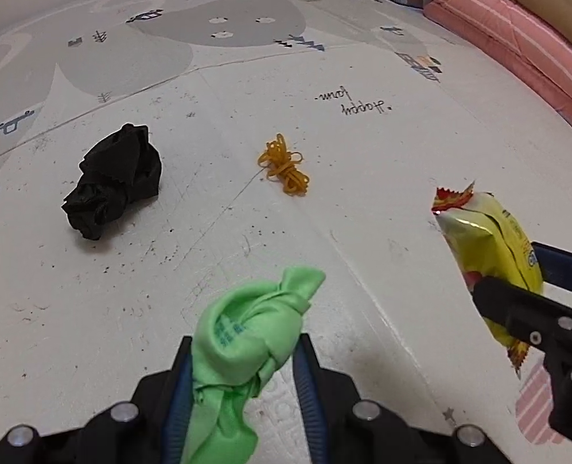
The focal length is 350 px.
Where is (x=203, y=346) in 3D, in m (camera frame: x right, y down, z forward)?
(-0.023, 0.033, 0.095)

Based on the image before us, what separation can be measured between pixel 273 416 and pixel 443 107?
1.679ft

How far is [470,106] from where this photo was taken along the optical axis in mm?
534

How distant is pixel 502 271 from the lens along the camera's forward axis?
4.85 inches

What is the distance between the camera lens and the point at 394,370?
0.27 metres

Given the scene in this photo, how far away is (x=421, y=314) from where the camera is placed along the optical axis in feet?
0.98

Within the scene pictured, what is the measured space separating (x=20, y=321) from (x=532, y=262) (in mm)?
381

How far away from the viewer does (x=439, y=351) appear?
28.0cm

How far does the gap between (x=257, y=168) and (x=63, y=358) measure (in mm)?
270

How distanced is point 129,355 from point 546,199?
0.57 metres

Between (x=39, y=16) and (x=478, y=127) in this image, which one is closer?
(x=478, y=127)

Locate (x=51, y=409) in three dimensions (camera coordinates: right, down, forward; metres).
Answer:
(-0.186, 0.142, 0.210)

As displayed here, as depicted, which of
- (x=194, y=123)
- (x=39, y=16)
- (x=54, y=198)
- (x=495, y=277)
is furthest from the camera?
(x=39, y=16)

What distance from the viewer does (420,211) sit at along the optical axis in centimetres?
37.3

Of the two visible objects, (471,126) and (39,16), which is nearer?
(471,126)

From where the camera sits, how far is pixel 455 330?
0.29m

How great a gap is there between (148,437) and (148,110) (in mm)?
444

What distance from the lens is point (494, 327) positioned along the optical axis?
5.07 inches

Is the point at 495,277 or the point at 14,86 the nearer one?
the point at 495,277

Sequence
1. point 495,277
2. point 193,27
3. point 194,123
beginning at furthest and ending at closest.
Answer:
point 193,27 > point 194,123 > point 495,277

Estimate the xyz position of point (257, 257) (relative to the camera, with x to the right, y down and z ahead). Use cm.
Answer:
(-2.5, 2.3, 31.4)

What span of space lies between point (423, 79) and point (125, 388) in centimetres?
63.0

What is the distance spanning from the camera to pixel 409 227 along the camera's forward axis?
35.7 cm
